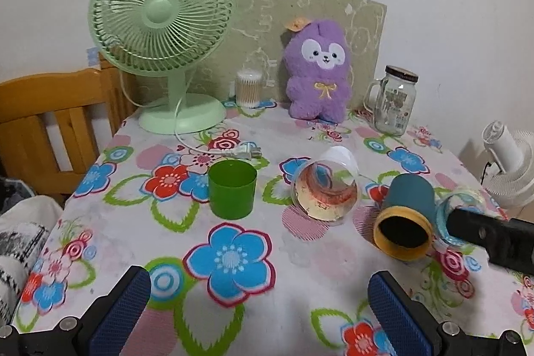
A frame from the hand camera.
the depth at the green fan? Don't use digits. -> twenty-six centimetres
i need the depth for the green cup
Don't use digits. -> thirty centimetres
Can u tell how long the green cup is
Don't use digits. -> seven centimetres
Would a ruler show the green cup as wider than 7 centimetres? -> no
